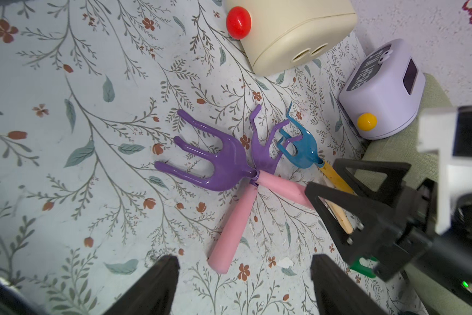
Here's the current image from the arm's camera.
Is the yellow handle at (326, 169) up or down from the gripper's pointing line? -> down
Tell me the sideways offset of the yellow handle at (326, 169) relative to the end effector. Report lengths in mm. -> right 134 millimeters
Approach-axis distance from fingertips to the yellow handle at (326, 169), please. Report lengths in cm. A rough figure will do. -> 21 centimeters
